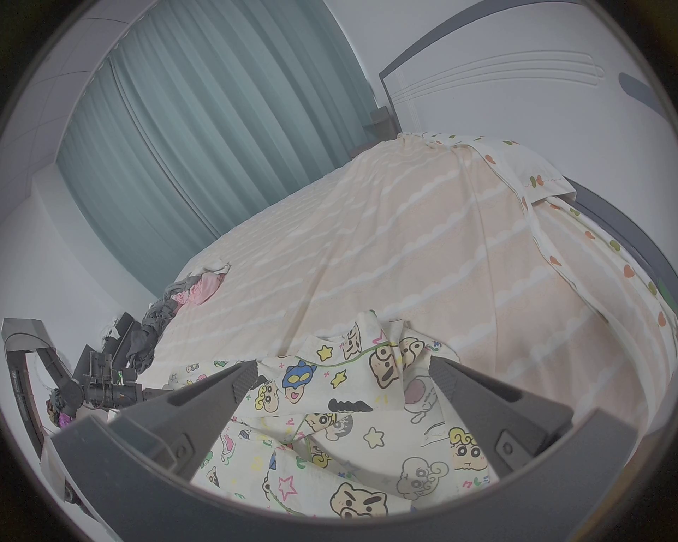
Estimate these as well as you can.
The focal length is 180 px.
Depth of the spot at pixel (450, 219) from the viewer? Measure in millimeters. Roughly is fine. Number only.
245
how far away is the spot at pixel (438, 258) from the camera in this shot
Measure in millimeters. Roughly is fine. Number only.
237
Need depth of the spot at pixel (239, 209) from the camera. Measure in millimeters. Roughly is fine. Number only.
1416
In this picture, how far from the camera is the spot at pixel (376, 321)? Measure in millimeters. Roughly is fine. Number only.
178
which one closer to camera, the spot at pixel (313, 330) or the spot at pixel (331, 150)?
spot at pixel (313, 330)
